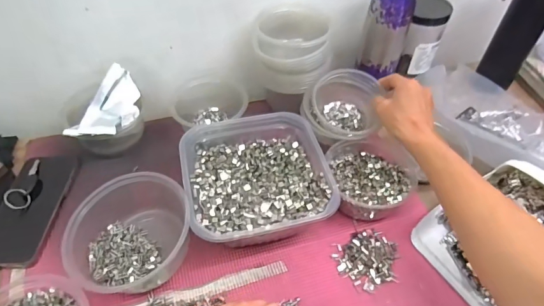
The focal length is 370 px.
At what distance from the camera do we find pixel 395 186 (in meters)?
0.48

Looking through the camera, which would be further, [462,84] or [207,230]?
[462,84]

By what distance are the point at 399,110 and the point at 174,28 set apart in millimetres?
347

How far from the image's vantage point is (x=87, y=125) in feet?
1.60

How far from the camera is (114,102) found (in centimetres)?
52.5

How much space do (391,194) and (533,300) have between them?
0.19 metres

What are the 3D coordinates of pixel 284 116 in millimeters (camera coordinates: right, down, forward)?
(17, -50, 505)

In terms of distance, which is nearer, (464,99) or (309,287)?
(309,287)

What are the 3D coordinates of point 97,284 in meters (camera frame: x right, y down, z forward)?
(-0.180, 0.136, 0.390)

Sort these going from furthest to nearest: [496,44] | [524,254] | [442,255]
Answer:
[496,44]
[442,255]
[524,254]

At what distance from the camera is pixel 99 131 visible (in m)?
0.48

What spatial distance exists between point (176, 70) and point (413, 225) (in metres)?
0.41

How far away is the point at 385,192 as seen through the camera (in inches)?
18.80

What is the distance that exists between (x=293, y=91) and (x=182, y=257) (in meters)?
0.28

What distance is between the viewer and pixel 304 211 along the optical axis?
1.410ft

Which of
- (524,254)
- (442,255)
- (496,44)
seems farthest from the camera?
(496,44)

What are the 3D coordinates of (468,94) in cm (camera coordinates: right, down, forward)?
(35.5, -10.7, 67.3)

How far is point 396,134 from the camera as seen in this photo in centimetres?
45.4

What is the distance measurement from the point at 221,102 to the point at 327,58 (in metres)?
0.19

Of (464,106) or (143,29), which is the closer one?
(143,29)

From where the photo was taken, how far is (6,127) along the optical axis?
0.58 metres

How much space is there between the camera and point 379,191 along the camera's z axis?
47.9 cm

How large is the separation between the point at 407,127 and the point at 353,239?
0.15 m
